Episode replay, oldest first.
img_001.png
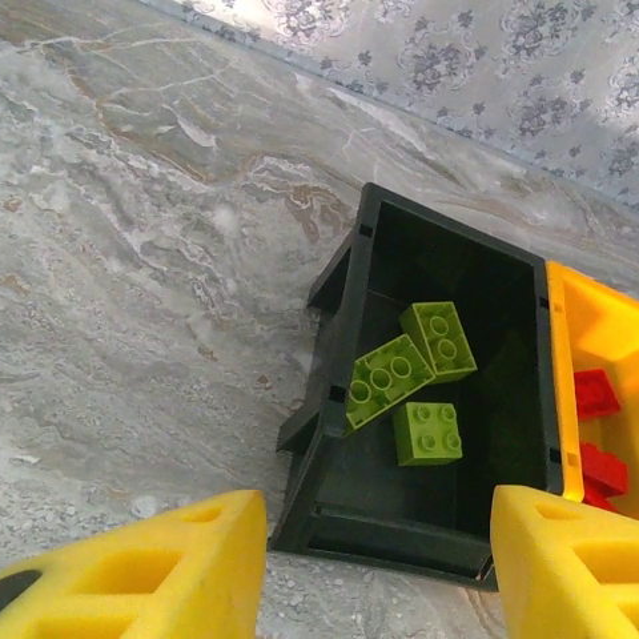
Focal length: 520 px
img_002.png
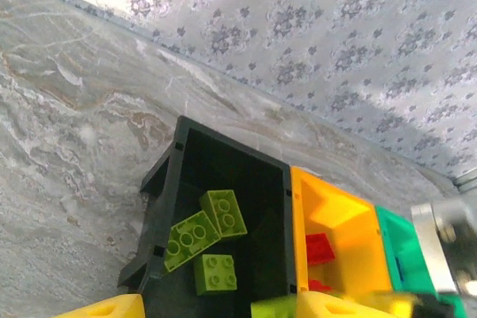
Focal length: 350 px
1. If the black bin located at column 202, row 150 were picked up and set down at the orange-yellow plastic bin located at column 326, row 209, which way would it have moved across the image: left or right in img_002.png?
Right
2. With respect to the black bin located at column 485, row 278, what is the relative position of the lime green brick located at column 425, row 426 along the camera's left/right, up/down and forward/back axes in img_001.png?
4.0 cm left, then 8.5 cm down, then 2.8 cm back
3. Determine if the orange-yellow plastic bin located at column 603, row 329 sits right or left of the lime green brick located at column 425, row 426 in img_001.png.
Right
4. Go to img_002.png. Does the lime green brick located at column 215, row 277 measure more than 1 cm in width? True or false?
True
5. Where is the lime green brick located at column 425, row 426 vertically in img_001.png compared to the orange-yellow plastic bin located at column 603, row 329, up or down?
Down
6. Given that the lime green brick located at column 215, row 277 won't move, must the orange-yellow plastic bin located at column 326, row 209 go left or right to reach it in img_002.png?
Left
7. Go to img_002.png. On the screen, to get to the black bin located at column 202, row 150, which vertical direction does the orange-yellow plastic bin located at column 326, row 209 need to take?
Up
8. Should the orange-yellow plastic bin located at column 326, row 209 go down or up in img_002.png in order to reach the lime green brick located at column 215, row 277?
Down
